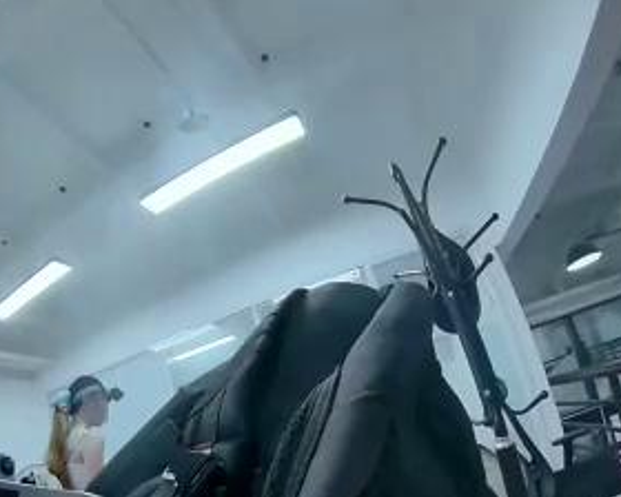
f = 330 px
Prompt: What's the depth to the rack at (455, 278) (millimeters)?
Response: about 745mm

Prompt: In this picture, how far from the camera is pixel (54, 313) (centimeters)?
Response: about 367.3cm

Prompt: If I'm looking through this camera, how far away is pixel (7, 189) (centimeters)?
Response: about 252.1cm

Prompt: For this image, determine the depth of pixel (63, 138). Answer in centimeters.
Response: about 244.2cm

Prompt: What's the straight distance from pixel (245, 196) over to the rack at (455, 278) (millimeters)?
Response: about 2713mm

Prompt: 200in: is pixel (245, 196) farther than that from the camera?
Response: nope

